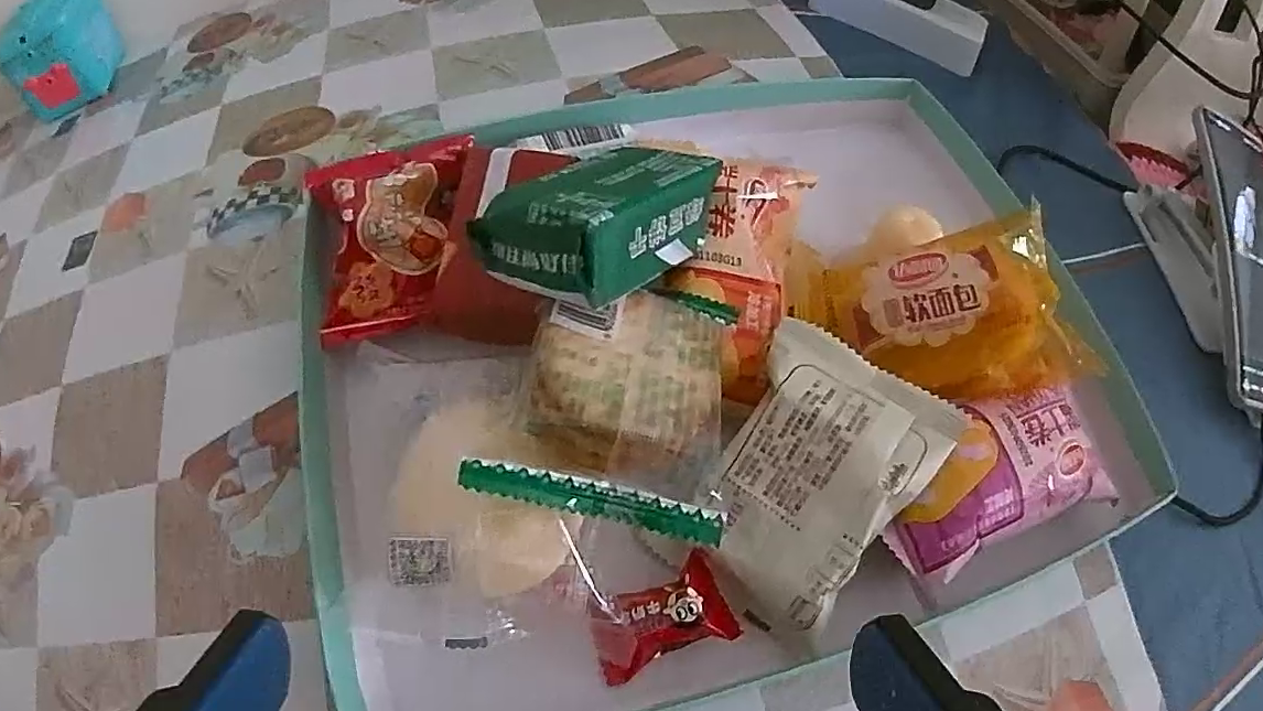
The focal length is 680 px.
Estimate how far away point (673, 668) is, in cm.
19.1
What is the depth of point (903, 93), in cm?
27.8
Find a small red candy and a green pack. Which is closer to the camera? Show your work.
Small red candy: pixel (660, 614), depth ≈ 18.5 cm
Green pack: pixel (596, 234), depth ≈ 15.2 cm
Depths: 15.2 < 18.5
Closer: green pack
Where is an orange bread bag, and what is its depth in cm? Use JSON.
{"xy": [935, 315], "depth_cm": 18.0}
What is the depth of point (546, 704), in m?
0.188
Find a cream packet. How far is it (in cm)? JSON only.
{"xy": [830, 480], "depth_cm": 17.6}
